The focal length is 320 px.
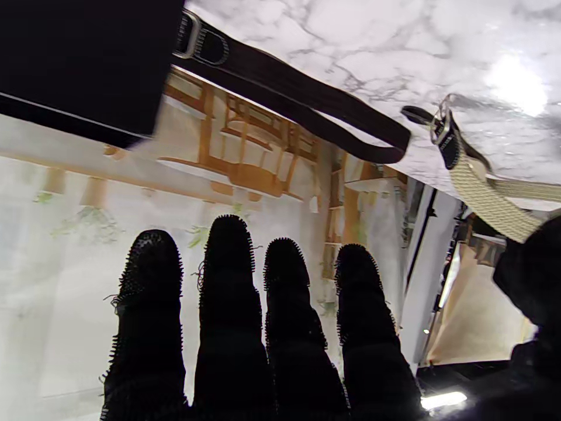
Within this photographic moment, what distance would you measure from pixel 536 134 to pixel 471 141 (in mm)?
89

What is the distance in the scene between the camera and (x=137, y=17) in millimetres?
144

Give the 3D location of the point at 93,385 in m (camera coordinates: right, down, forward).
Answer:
(-0.321, 0.301, 0.563)

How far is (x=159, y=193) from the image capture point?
62.3 centimetres

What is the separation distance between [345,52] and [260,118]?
491 millimetres

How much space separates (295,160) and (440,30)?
65.4 centimetres

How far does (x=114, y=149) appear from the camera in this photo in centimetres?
57.3

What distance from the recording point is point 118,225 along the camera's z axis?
0.578 m

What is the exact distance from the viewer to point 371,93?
1.258 feet

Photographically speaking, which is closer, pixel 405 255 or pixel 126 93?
pixel 126 93

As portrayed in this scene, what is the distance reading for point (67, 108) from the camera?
137mm

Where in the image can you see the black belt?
[308, 111]

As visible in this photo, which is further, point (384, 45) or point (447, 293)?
point (447, 293)

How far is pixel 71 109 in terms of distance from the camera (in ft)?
0.451

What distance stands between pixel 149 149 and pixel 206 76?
0.910 ft

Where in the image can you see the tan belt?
(483, 193)

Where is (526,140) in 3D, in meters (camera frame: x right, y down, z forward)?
(0.314, -0.090, 0.387)

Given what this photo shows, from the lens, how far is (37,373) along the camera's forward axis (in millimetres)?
511

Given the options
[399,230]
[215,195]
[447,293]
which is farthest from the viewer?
[447,293]
